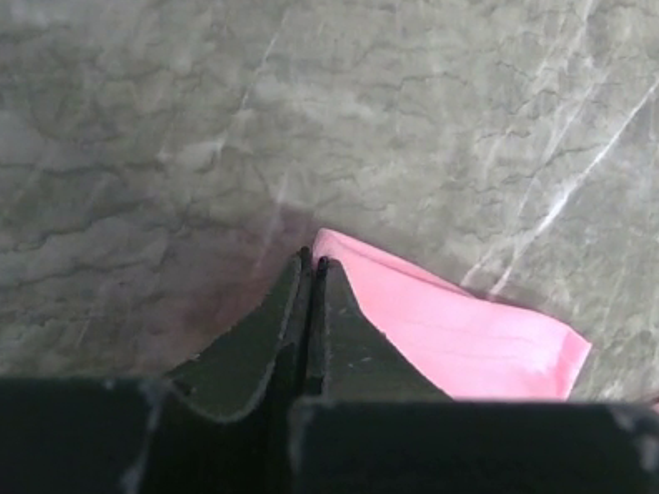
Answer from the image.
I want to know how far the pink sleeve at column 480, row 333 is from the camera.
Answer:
0.230 m
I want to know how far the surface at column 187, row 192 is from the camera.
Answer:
0.163 m
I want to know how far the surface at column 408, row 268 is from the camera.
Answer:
0.208 m
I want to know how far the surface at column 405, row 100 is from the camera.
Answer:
0.191 m
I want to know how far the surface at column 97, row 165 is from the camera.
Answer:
0.150 m
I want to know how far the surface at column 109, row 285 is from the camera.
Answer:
0.158 m
